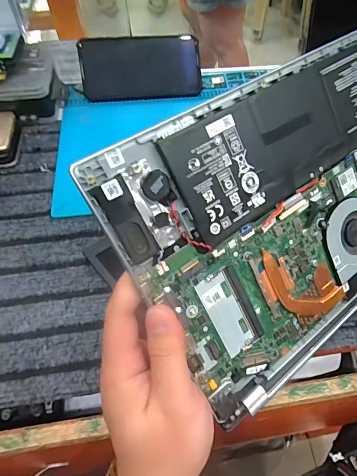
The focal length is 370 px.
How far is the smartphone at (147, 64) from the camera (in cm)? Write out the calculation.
Edge pixels: (80, 69), (200, 63)
True size across the line of sight ≈ 16.5 cm
Size in pixels = √((200 - 80)² + (69 - 63)²) = 120 px
Depth = focal length × true size / size in pixels = 370 × 16.5 / 120 = 50.9 cm
